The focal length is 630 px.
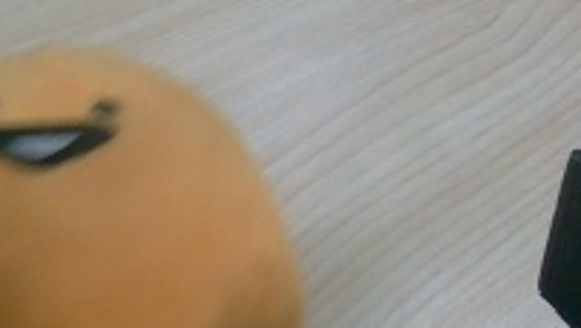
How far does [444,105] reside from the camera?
10.36 inches

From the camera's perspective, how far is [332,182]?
237mm

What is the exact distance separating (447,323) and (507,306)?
2.3 centimetres

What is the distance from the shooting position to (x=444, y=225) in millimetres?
239

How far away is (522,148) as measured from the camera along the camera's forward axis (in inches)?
10.28

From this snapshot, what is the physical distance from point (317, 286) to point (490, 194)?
0.254 feet

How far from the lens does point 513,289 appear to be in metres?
0.233

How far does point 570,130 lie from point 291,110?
112mm

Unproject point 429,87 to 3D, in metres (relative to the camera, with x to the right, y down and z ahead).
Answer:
(0.055, -0.031, 0.266)

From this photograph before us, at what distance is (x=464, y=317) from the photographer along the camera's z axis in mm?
225

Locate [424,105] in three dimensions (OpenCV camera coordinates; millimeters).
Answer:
(52, -24, 261)

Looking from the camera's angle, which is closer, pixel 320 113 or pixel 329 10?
pixel 320 113

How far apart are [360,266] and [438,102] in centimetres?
7.9

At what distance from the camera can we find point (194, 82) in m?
0.243

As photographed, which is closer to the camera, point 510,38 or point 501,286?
point 501,286

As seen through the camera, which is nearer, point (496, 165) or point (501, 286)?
point (501, 286)

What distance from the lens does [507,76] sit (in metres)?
0.276

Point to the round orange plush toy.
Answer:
(87, 277)
